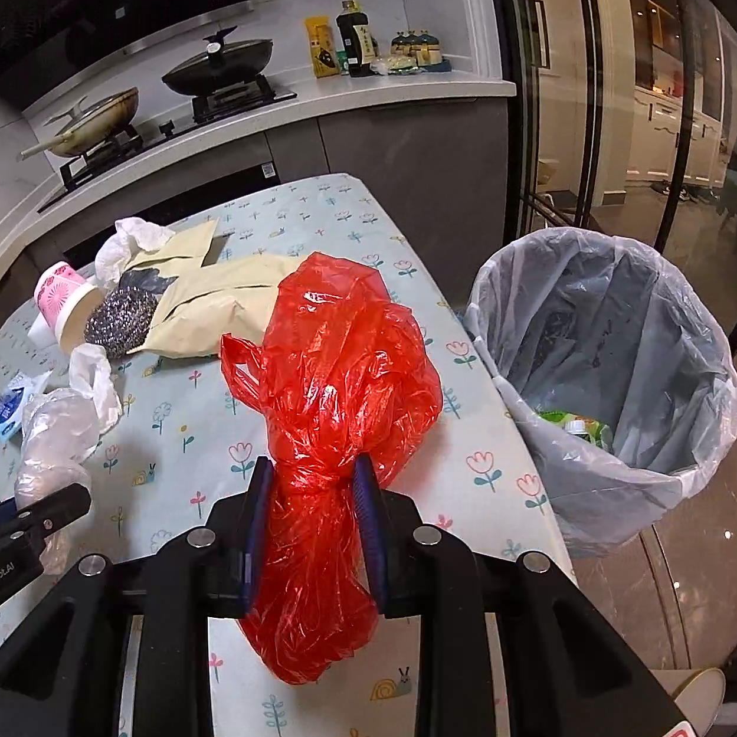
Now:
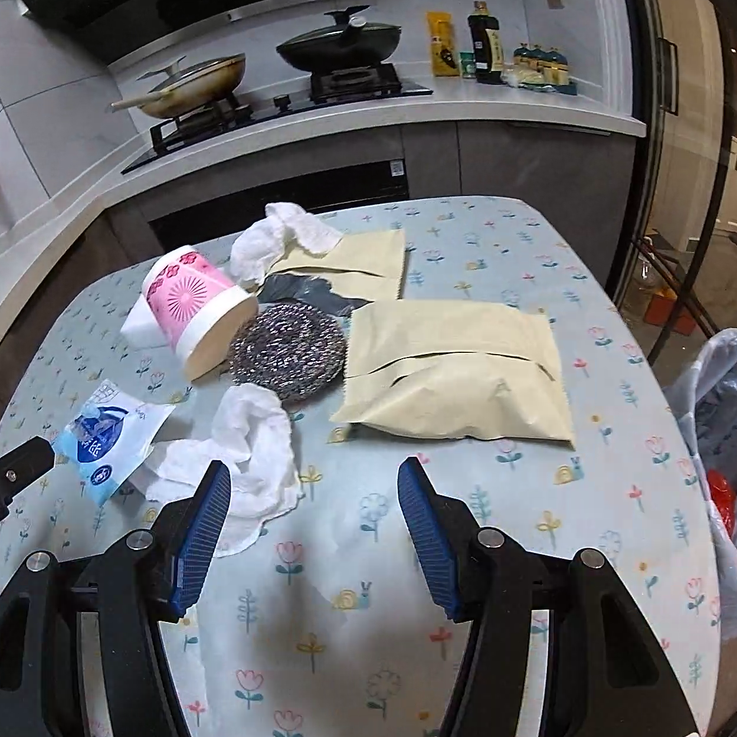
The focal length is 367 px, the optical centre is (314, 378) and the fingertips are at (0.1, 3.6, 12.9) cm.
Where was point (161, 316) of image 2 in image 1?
[46, 315]
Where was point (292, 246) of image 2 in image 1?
[136, 249]
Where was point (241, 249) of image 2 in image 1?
[101, 259]
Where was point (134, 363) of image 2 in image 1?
[39, 358]
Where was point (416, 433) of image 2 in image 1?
[183, 353]
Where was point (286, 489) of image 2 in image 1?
[110, 409]
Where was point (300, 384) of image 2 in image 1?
[120, 338]
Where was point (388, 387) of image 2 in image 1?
[164, 324]
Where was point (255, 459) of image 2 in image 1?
[94, 395]
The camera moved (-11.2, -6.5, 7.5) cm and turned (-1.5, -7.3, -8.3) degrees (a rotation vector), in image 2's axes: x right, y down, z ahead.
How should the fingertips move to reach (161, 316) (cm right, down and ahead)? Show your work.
Same point in image 1: (46, 315)
Lens distortion: too large to triangulate
Estimated depth: about 25.7 cm
Right of the camera: about -11.5 cm
Down from the camera: about -4.6 cm
Offset = (right, down, depth) - fingertips = (-11.5, -4.6, 25.7) - (0.1, 3.6, 12.9) = (-11.6, -8.2, 12.8) cm
Is that point where the fingertips would close? no
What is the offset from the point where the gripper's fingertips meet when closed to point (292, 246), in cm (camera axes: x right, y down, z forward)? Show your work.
Same point in image 1: (136, 249)
Lens distortion: too large to triangulate
Estimated depth: about 30.6 cm
Right of the camera: about -1.9 cm
Down from the camera: about -11.5 cm
Offset = (right, down, depth) - fingertips = (-1.9, -11.5, 30.6) - (0.1, 3.6, 12.9) = (-2.0, -15.1, 17.7) cm
Is that point where the fingertips would close? no
